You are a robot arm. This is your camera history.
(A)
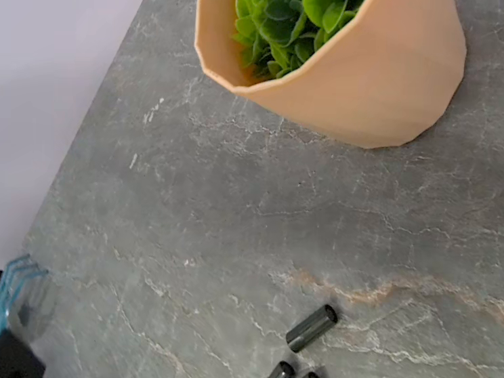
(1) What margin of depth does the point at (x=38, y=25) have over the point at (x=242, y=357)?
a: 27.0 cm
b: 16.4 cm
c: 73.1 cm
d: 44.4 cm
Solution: a
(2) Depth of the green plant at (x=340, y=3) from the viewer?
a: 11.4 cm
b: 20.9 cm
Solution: b
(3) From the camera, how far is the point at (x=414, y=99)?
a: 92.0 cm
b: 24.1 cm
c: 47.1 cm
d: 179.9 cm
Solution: b
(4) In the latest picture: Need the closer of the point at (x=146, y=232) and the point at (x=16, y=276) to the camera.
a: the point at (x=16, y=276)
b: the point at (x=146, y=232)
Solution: b
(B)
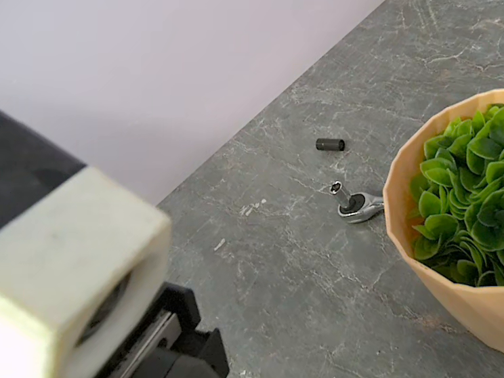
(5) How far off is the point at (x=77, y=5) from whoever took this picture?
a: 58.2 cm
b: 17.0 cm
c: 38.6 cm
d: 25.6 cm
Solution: a
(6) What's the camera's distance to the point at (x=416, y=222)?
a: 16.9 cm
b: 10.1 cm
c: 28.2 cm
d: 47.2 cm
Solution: c
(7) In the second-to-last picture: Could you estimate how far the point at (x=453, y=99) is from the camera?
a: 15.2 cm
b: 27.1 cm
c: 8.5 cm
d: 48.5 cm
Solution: b
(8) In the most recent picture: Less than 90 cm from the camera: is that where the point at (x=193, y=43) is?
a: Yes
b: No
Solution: a
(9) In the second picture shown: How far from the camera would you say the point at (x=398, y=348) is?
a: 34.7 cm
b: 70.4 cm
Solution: a
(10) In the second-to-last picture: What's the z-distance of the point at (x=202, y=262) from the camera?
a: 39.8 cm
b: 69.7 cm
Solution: a
